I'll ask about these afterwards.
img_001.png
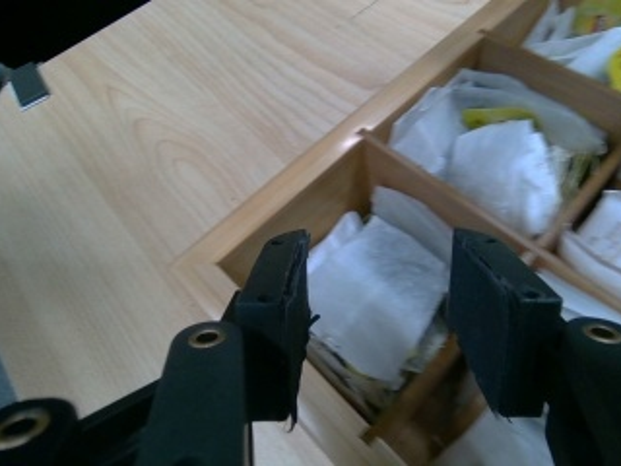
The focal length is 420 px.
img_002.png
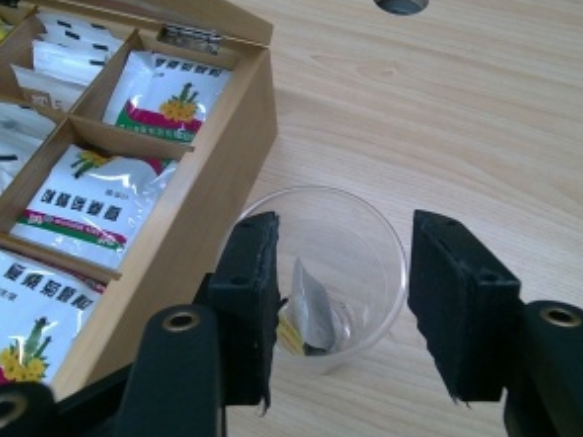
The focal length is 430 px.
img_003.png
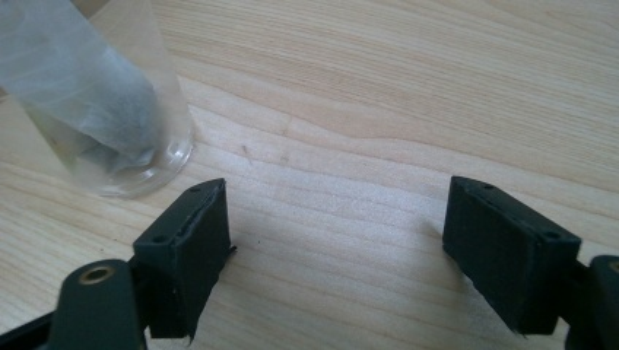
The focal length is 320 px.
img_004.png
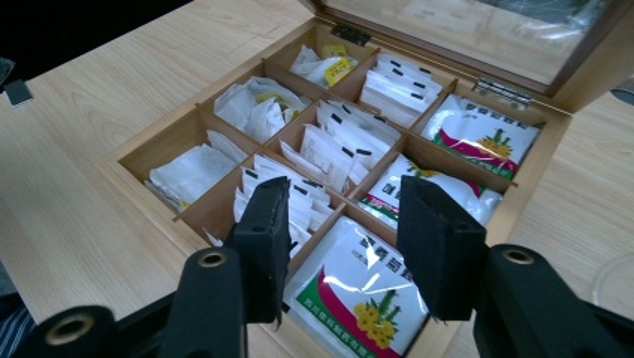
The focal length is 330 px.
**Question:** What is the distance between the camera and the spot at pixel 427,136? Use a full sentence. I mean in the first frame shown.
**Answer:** The spot at pixel 427,136 has a depth from the camera of 6.5 in.

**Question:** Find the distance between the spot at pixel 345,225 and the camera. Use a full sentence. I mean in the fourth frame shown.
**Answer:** The picture puts the spot at pixel 345,225 at a depth of 7.2 in.

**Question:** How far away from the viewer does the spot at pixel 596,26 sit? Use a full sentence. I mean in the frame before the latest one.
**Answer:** The camera depth at the spot at pixel 596,26 is 6.3 in.

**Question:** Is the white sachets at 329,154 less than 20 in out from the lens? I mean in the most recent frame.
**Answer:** Yes

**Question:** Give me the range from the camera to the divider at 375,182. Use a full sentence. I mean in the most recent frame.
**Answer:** The depth of the divider at 375,182 is 8.0 in.

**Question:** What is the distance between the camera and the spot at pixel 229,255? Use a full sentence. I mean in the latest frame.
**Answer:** Relative to the camera, the spot at pixel 229,255 sits at a depth of 2.8 in.

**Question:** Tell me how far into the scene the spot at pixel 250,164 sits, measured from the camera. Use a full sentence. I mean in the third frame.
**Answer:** The camera depth at the spot at pixel 250,164 is 4.7 in.

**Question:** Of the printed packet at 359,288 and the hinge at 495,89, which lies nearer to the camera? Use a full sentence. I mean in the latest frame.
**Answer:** Of the hinge at 495,89 and the printed packet at 359,288, the one nearer the lens is the printed packet.

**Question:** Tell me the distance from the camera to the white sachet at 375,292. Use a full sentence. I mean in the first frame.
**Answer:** The camera sees the white sachet at 375,292 at a depth of 5.3 in.

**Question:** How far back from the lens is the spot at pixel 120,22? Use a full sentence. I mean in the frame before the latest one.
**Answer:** The range from the camera to the spot at pixel 120,22 is 6.4 in.

